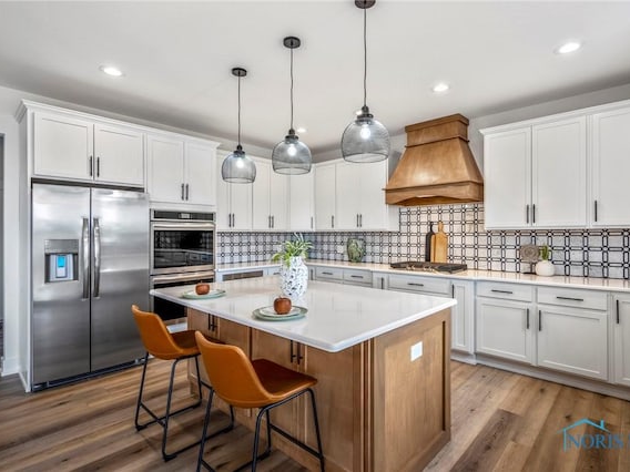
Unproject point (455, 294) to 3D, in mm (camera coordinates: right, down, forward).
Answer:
(1486, 616, 3633)

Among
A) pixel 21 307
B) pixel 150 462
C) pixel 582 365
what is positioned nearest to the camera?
pixel 150 462

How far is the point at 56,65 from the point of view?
2.88 m

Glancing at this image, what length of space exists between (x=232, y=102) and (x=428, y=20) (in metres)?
2.16

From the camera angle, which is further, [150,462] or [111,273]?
[111,273]

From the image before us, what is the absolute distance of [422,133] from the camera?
417 cm

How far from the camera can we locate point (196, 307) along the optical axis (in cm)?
222

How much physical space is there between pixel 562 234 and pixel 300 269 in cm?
290

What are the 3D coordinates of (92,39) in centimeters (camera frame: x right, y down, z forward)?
(-154, -137, 247)

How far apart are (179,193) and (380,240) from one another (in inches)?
109

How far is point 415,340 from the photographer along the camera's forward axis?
76.2 inches

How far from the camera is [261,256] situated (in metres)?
5.72

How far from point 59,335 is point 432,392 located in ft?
10.5

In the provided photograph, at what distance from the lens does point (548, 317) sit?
305 centimetres

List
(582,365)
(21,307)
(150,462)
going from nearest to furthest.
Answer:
1. (150,462)
2. (582,365)
3. (21,307)

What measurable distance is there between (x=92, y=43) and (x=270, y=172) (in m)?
2.98

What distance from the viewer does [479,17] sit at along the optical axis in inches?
84.6

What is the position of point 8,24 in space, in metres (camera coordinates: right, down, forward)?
(-2.00, -1.38, 2.34)

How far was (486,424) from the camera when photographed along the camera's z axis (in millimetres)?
2417

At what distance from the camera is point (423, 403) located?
6.52 feet

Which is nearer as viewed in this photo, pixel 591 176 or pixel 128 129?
pixel 591 176

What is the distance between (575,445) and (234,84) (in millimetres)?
3768

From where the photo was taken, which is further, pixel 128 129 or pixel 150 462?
pixel 128 129
